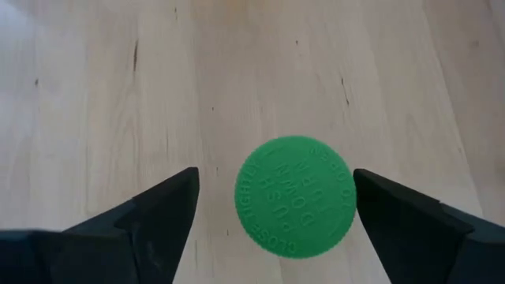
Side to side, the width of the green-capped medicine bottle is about 42 mm.
